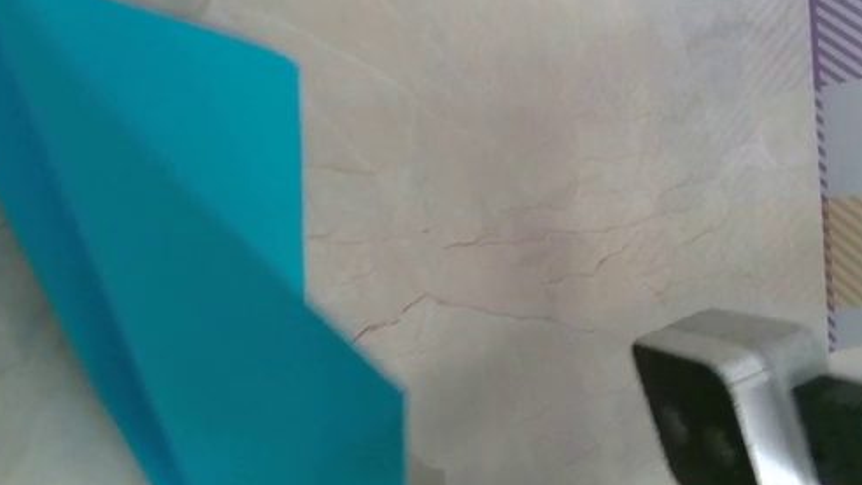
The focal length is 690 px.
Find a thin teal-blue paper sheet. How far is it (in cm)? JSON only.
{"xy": [135, 133], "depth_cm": 13.1}
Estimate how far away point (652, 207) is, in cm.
29.1
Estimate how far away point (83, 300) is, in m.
0.124
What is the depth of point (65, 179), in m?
0.121
